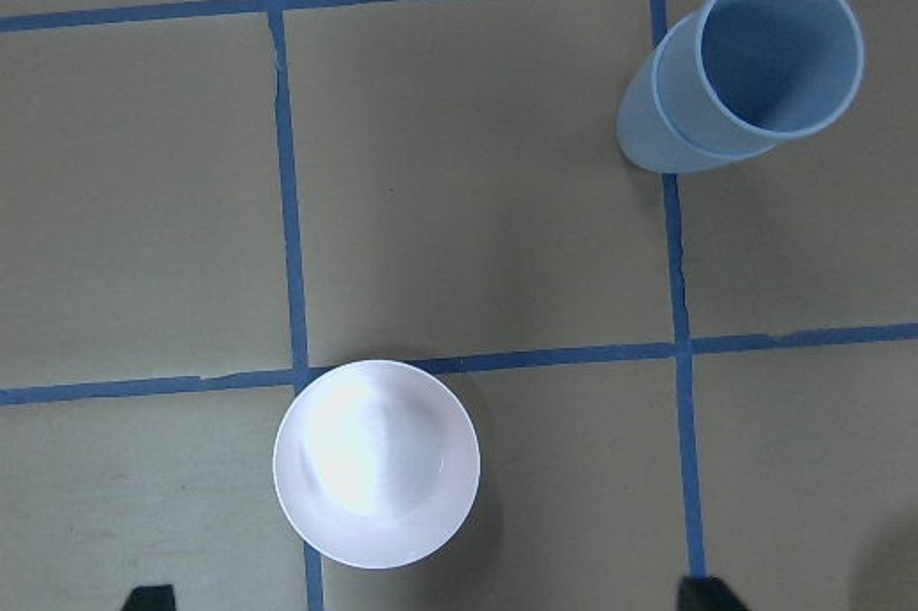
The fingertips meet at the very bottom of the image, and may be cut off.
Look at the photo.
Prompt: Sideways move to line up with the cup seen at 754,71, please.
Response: About 19.9 cm to the right, I think.

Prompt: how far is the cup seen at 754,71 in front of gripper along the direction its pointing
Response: Roughly 30.2 cm.

